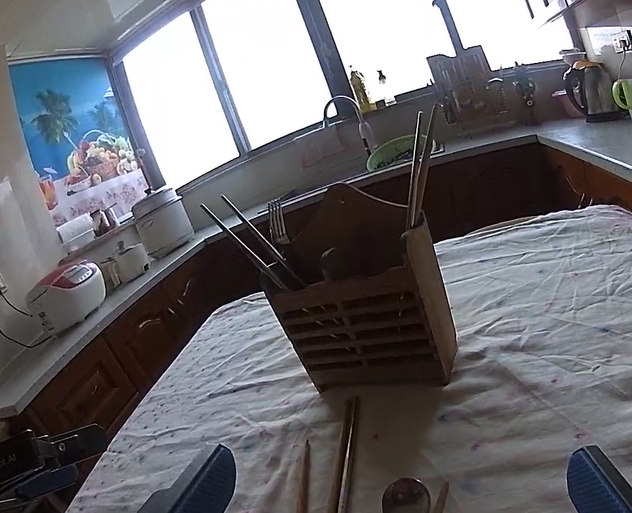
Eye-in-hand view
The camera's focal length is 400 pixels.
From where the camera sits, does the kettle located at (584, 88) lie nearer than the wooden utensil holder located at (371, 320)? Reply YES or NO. NO
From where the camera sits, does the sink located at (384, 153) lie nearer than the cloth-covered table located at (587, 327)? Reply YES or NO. NO
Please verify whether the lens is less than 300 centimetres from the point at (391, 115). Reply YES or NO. YES
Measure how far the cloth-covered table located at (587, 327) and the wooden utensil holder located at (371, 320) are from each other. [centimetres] about 20.4 centimetres
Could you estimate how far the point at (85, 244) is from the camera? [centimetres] about 179.7 centimetres
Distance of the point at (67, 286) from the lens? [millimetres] about 1245 millimetres
